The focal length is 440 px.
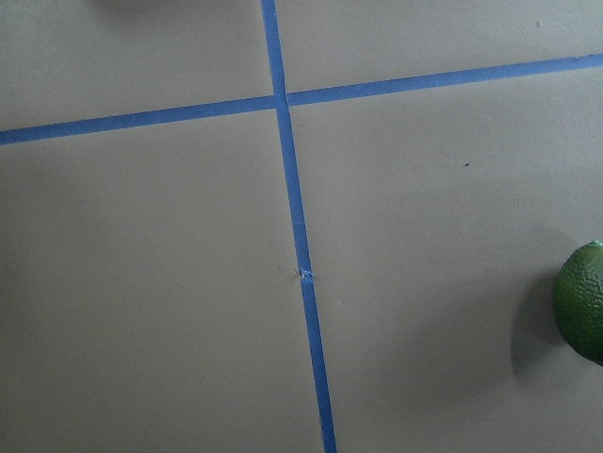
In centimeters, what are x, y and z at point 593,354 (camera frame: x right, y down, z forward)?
(20.8, 8.9, 31.1)

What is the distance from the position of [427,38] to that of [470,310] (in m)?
0.213

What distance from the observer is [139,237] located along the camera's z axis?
331mm

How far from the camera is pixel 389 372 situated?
0.348 metres

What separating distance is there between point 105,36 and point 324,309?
26.1 centimetres

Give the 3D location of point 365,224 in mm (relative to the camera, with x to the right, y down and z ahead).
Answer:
(49, -4, 339)

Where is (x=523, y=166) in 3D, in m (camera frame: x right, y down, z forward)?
(0.173, -0.049, 0.343)

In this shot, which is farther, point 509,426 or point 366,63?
point 509,426

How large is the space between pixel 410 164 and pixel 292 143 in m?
0.092

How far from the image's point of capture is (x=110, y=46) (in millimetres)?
321

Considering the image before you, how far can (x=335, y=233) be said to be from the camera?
33.9 cm

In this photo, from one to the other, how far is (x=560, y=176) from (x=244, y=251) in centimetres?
25.5

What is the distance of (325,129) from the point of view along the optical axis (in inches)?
13.11

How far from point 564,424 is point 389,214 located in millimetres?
228

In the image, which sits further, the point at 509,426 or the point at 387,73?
the point at 509,426

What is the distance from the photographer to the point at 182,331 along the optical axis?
0.337 meters

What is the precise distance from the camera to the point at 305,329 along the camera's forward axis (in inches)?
13.48

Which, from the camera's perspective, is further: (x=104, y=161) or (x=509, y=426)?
(x=509, y=426)

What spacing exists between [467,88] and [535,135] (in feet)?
0.215

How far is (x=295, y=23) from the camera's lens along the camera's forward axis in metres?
0.327

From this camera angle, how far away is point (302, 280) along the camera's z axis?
34.0 centimetres
